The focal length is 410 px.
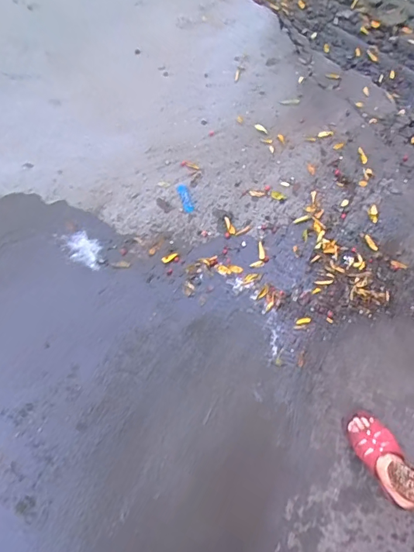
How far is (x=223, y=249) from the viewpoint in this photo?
1.23 meters

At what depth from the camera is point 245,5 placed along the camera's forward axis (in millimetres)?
1673

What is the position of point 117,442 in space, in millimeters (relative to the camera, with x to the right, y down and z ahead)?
(-215, 398, 988)

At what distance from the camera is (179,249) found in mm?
1225

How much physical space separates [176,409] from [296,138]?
0.98m

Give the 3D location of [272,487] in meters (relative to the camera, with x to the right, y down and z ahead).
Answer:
(0.155, 0.503, 0.979)

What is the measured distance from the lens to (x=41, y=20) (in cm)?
160.2

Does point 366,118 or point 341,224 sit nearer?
point 341,224

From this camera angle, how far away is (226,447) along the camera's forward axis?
3.309ft

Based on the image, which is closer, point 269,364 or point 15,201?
point 269,364

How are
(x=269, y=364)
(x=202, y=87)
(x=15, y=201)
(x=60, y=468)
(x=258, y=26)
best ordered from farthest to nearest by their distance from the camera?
1. (x=258, y=26)
2. (x=202, y=87)
3. (x=15, y=201)
4. (x=269, y=364)
5. (x=60, y=468)

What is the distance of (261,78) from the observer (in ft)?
4.98

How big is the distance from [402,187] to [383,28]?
0.82 metres

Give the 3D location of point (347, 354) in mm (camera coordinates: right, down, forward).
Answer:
(386, 216, 1131)

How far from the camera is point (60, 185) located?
4.228 feet

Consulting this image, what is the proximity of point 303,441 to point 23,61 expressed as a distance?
5.289 ft

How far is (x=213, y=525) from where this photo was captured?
0.93 m

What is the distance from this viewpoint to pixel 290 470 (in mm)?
1001

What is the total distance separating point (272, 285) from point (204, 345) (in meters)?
0.27

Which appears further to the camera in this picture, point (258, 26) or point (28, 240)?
point (258, 26)

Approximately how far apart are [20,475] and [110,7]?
5.365 feet

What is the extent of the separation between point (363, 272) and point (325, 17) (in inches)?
46.52

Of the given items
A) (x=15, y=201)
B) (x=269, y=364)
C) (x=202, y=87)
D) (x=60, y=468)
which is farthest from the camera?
(x=202, y=87)
